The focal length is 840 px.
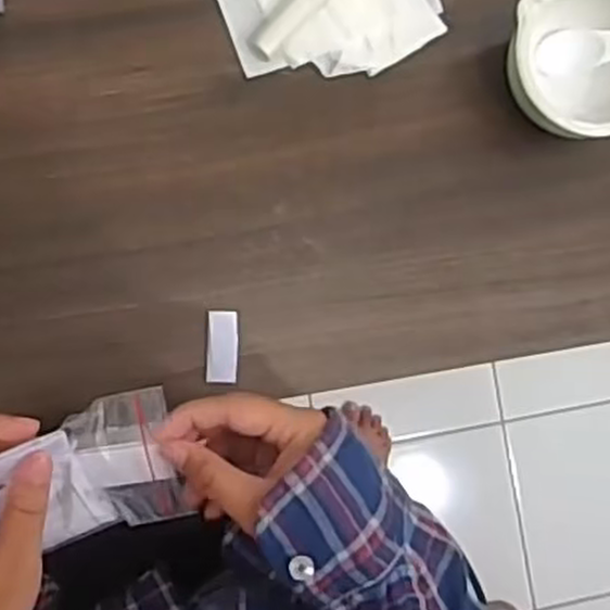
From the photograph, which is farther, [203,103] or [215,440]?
[203,103]

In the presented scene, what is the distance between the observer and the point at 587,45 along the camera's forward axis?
57.4 cm

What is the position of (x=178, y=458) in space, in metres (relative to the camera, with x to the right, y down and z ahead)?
(-0.055, 0.067, 0.357)

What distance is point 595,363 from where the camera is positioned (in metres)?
1.518

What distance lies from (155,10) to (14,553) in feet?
1.174

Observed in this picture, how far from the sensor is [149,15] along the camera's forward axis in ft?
1.775

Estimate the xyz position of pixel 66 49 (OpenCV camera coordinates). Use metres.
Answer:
(-0.152, -0.160, 0.526)

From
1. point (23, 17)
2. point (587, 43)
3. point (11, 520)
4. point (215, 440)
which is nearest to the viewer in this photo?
point (11, 520)

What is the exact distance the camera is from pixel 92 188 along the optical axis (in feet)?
1.713

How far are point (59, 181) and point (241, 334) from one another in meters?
0.149

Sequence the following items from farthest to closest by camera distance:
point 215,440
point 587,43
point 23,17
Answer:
point 587,43 → point 23,17 → point 215,440

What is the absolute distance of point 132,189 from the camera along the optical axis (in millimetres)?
528

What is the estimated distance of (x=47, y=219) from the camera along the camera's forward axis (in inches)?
20.28

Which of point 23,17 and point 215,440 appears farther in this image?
point 23,17

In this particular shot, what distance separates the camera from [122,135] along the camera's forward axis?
0.529m

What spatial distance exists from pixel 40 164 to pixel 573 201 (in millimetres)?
359

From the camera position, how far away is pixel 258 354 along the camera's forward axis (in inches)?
21.13

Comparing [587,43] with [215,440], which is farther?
[587,43]

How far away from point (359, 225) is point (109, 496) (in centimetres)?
26.6

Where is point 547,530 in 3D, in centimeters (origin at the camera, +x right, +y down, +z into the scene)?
(44.4, 42.2, 159.9)

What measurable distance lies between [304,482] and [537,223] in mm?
323

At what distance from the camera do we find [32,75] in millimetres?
518

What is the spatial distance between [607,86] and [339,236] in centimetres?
19.8
